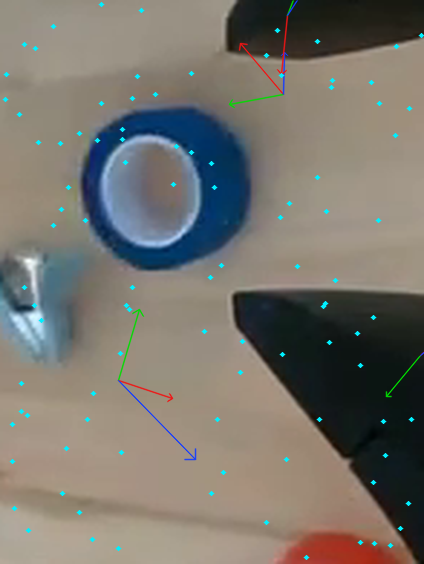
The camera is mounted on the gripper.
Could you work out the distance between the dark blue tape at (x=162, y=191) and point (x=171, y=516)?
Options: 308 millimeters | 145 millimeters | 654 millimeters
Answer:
145 millimeters
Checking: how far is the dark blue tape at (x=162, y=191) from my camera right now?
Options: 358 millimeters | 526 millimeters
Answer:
358 millimeters
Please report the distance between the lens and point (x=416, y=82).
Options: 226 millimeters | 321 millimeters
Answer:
321 millimeters
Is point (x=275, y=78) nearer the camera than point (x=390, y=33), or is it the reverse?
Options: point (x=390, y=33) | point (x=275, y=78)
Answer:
point (x=390, y=33)
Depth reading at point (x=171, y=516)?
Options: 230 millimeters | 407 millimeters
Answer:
407 millimeters
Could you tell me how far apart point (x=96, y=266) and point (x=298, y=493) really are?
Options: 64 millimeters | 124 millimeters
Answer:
124 millimeters
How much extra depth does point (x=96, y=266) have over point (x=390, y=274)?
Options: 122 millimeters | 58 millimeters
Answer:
58 millimeters
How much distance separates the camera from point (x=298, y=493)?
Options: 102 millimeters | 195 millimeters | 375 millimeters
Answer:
375 millimeters
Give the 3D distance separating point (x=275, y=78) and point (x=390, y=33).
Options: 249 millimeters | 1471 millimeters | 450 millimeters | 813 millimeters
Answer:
249 millimeters
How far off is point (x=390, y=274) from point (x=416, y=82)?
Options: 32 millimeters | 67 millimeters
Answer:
67 millimeters
